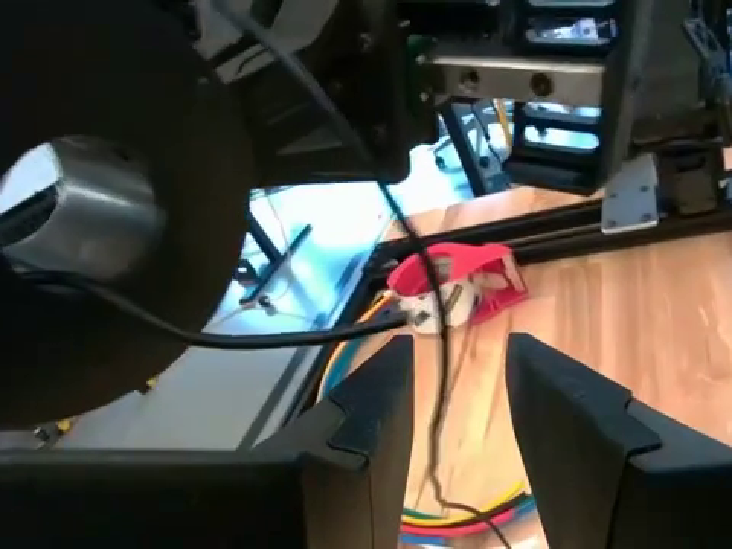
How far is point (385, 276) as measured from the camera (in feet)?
2.006

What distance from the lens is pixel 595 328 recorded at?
40.7 cm

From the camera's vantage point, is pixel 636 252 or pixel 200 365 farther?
pixel 200 365

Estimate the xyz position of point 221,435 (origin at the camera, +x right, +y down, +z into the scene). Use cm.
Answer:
(-55.3, 62.3, 194.9)

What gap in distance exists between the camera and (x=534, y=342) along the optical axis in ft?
0.315

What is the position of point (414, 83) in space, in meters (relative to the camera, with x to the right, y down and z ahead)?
(0.014, -0.055, 0.142)

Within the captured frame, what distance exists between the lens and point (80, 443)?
7.914 feet

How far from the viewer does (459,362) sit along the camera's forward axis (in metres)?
0.455

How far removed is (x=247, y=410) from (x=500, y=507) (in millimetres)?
1820

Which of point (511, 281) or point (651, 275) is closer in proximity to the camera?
point (651, 275)

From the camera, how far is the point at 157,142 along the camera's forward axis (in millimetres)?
85

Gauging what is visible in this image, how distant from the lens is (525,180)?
0.462ft

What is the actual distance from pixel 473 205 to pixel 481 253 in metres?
0.222

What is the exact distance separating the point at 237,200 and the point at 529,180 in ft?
0.274

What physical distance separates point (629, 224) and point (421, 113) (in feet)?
1.265

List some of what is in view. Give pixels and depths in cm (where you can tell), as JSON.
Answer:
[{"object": "dark round reel", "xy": [67, 199], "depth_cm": 9.0}, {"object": "strand", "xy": [439, 388]}]

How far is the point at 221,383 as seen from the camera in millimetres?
2254

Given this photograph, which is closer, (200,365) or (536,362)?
(536,362)
